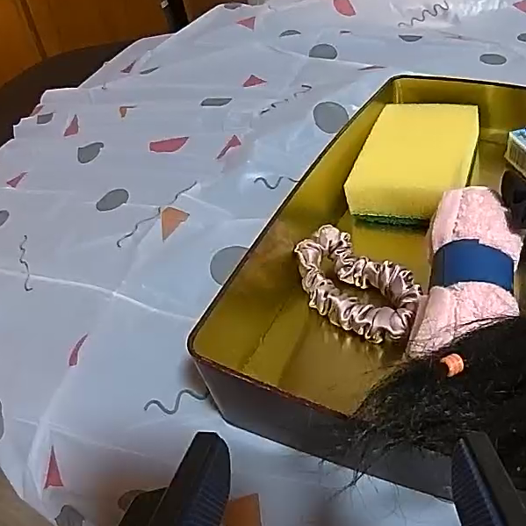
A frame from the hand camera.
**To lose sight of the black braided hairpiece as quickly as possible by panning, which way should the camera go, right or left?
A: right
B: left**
B: left

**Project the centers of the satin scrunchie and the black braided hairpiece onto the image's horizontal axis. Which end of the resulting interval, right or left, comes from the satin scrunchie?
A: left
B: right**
A: left

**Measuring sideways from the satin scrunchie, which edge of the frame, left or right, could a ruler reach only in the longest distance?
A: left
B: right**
A: left

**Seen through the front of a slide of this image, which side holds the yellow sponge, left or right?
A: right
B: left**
A: right

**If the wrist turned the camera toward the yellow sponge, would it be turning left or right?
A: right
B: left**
A: right

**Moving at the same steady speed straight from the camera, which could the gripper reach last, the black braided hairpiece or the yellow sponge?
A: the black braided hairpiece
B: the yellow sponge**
B: the yellow sponge

